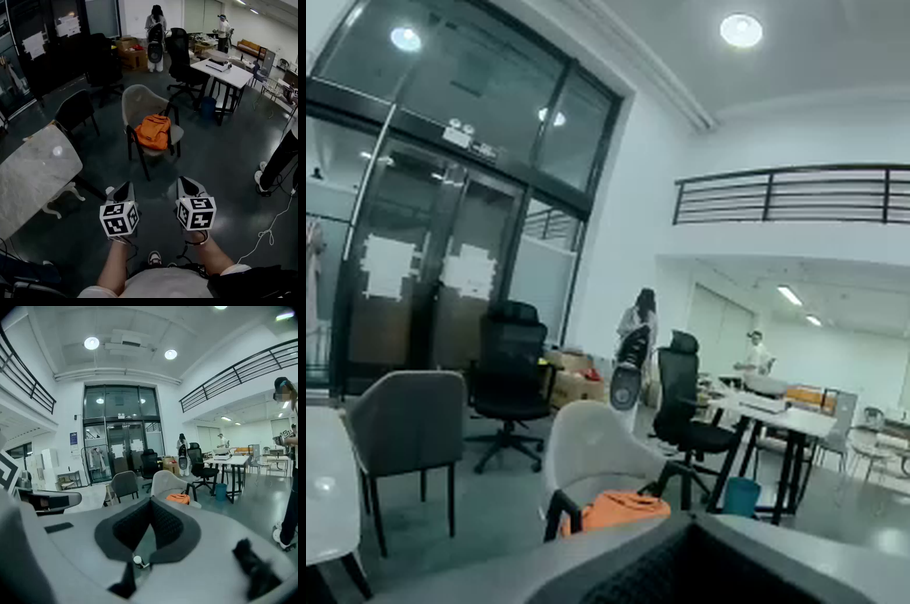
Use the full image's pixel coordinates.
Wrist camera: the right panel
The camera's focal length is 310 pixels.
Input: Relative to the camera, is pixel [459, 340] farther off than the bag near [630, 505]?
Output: yes
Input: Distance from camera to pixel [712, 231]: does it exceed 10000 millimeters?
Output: no
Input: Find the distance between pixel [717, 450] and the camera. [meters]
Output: 1.826 meters.
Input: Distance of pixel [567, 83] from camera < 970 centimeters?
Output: yes
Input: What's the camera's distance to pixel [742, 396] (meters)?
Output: It's roughly 1.715 meters from the lens.
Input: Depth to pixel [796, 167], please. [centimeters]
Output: Looks like 362.1 centimeters.
